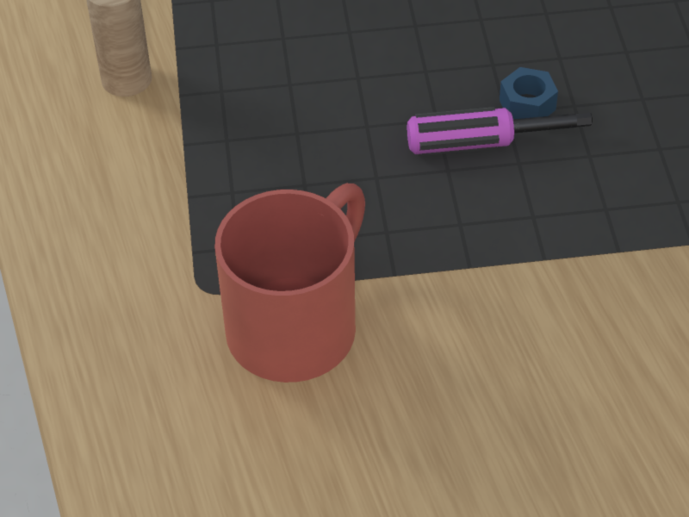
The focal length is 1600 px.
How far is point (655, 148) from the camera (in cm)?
100.4
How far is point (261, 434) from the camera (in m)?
0.872
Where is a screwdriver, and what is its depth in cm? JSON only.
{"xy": [479, 129], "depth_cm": 98.8}
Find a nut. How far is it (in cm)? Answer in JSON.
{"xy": [530, 86], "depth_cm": 103.2}
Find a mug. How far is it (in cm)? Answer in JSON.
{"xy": [288, 260], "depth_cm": 92.4}
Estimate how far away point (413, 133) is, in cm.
98.6
